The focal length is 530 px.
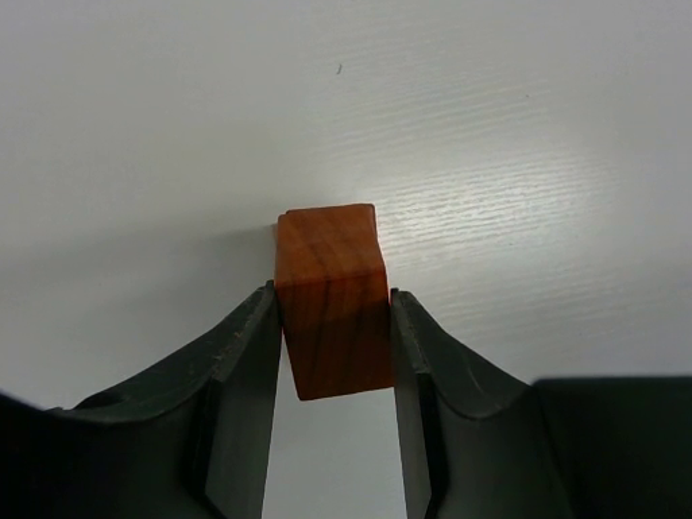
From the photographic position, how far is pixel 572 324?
0.284 metres

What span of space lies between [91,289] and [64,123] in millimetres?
85

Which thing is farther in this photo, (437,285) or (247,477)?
(437,285)

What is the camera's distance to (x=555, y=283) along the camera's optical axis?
283mm

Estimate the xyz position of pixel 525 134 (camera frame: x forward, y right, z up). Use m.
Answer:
(0.280, 0.097, 0.068)

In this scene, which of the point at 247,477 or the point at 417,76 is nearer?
the point at 247,477

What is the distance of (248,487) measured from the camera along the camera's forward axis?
105 mm

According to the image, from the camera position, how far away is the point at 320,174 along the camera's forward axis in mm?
274

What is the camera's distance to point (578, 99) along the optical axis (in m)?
0.281

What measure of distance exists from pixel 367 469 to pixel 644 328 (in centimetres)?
16.9

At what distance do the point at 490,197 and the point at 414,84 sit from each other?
0.238 ft

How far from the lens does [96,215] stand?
269 millimetres

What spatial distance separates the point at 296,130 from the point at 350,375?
16.0 cm

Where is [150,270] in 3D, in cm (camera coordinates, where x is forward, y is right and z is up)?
(27.1, -10.0, -0.5)

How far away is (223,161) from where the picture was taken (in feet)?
0.891

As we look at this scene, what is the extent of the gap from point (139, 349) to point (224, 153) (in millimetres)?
109

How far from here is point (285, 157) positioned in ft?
0.897

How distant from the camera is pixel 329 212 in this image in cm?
17.0

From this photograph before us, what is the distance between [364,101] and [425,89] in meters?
0.033

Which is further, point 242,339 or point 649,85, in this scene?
point 649,85

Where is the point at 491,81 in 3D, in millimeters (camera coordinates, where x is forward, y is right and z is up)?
(278, 78, 96)
